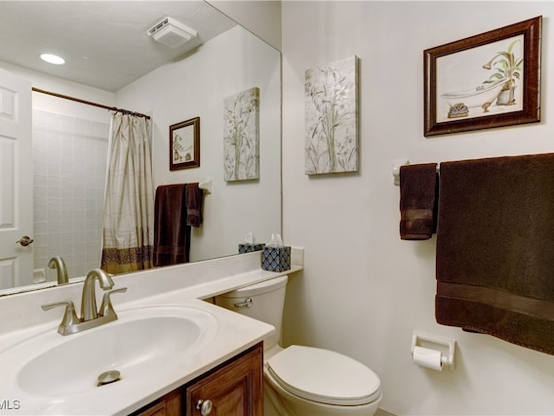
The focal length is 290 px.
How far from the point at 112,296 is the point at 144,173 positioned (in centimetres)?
49

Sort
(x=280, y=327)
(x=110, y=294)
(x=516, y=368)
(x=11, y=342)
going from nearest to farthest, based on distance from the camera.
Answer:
(x=11, y=342)
(x=110, y=294)
(x=516, y=368)
(x=280, y=327)

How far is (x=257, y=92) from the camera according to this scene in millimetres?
1701

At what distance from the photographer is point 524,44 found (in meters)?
1.11

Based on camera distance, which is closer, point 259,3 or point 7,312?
point 7,312

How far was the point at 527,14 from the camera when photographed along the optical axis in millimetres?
1120

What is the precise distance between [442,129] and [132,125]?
4.20 ft

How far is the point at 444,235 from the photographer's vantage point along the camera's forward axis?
1173 millimetres

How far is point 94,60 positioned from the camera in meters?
1.01

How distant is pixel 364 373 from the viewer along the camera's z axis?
1207mm

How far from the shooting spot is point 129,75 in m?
1.10

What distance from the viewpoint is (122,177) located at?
1104 mm

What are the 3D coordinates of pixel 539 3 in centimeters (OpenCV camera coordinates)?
(95, -74, 110)

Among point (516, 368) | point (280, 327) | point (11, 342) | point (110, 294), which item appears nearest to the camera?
point (11, 342)

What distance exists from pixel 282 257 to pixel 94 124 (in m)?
1.08

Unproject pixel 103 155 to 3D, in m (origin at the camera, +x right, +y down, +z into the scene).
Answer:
(-0.64, -0.19, 1.05)

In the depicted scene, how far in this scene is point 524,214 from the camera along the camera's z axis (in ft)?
3.41

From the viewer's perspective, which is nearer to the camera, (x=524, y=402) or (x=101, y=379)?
(x=101, y=379)

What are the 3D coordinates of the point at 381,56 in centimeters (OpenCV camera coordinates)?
(50, -73, 143)

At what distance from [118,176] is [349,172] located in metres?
1.07

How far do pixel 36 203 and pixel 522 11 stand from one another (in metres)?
1.85

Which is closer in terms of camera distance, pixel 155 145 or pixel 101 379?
pixel 101 379

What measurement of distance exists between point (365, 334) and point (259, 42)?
5.60 ft
